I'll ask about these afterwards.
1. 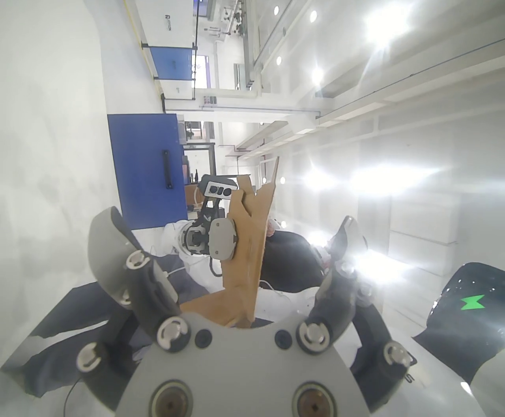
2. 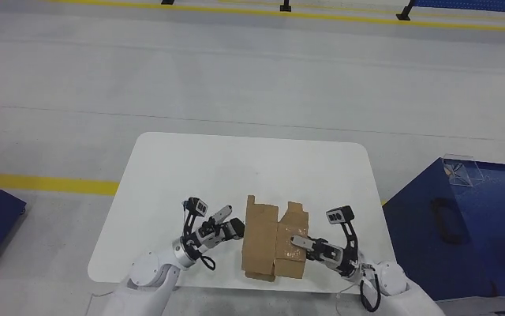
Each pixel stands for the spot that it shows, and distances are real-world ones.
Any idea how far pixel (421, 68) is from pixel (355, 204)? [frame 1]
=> 3.30 metres
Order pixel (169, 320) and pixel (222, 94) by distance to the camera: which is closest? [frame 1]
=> pixel (169, 320)
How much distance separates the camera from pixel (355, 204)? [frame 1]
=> 5.30 metres
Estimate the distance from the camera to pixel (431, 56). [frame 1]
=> 2.84 metres
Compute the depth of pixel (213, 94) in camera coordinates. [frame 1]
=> 5.52 metres
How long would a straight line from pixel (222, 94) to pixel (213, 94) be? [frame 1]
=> 0.26 metres
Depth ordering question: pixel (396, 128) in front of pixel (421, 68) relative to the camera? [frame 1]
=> no
